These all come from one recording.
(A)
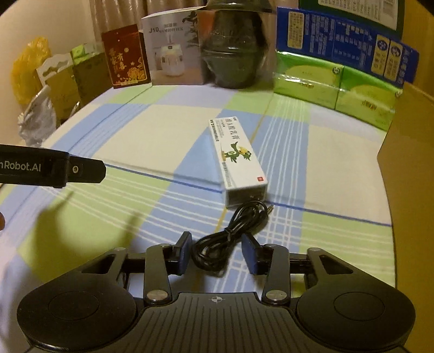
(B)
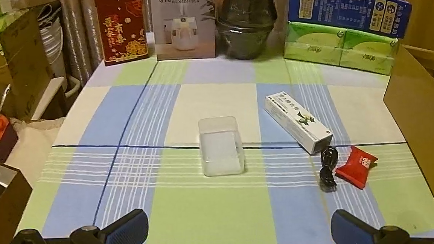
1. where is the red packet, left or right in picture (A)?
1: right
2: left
2
